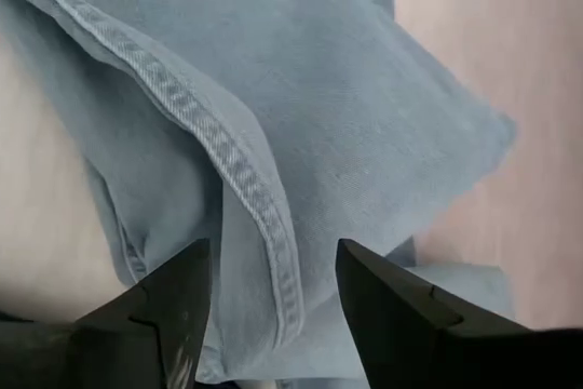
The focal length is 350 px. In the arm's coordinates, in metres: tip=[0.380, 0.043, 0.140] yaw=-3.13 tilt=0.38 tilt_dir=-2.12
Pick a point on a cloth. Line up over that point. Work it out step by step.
Cloth: pixel (193, 115)
Going straight down, the gripper lands at: (216, 215)
Error right in the picture ≈ -0.022 m
Error up in the picture ≈ 0.049 m
Picture right, in the arm's axes = (cos(yaw), sin(yaw)) = (cos(-3.13), sin(-3.13)) = (-1.000, -0.012)
Picture up, in the arm's axes = (-sin(yaw), cos(yaw)) = (0.012, -1.000)
Move = error right * picture right + error up * picture up = -0.022 * (-1.000, -0.012) + 0.049 * (0.012, -1.000) = (0.023, -0.049) m
Goal = tip + move = (0.380, 0.043) + (0.023, -0.049) = (0.403, -0.006) m
Length of the move = sqrt(0.023^2 + (-0.049)^2) = 0.054 m
Already lined up (within 0.02 m)? 0.054 >= 0.02, so no
